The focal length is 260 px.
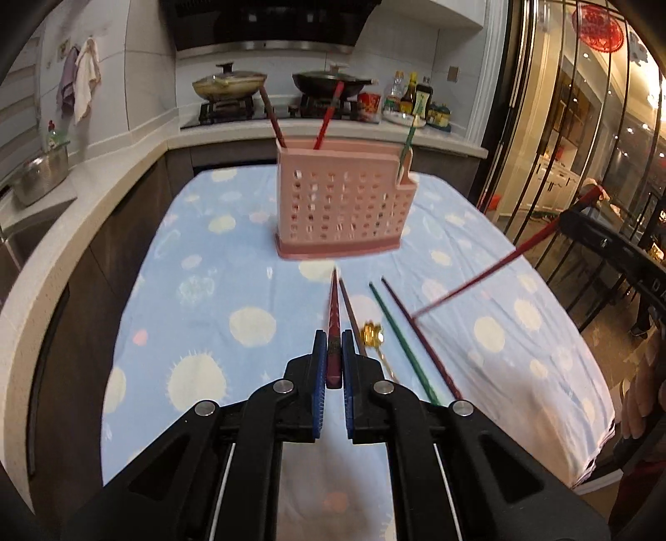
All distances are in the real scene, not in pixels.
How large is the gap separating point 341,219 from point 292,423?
0.278 m

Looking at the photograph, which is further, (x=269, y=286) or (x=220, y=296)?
(x=269, y=286)

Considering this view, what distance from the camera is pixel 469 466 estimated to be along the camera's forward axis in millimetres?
41

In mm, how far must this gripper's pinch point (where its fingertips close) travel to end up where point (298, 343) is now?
130

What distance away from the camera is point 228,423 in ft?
0.205

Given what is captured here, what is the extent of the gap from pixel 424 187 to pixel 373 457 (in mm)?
590

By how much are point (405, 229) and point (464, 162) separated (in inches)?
33.71

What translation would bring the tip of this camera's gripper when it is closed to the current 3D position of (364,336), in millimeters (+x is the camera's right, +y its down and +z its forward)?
(31, 34, 126)

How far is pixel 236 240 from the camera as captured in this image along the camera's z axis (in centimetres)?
35.4

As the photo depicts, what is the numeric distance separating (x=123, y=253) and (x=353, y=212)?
1.683 ft

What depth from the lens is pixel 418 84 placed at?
3.423ft

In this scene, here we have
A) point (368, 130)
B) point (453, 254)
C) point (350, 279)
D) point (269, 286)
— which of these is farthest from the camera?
point (368, 130)

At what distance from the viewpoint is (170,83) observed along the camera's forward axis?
31.43 inches

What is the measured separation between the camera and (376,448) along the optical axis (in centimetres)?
17.7

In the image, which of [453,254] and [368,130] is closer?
[453,254]

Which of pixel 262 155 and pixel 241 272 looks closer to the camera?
pixel 241 272

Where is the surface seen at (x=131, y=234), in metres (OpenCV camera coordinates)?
(-0.487, -0.085, 0.471)

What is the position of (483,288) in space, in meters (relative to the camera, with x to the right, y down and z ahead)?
(0.227, 0.028, 0.343)

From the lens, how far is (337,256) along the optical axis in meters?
0.354

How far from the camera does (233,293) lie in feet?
0.930

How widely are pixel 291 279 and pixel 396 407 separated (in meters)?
0.258

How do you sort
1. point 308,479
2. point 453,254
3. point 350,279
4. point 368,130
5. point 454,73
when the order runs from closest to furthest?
point 308,479
point 350,279
point 453,254
point 368,130
point 454,73

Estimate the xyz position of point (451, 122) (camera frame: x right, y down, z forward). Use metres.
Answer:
(0.649, -0.814, 1.131)

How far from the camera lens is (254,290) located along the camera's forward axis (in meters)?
0.291

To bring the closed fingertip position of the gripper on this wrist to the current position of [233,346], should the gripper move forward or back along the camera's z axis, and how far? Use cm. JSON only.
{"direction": "forward", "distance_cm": 10.4}

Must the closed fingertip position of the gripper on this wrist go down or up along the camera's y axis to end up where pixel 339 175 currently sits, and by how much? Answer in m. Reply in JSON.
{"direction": "up", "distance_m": 0.141}

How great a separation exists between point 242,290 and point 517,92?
1379 millimetres
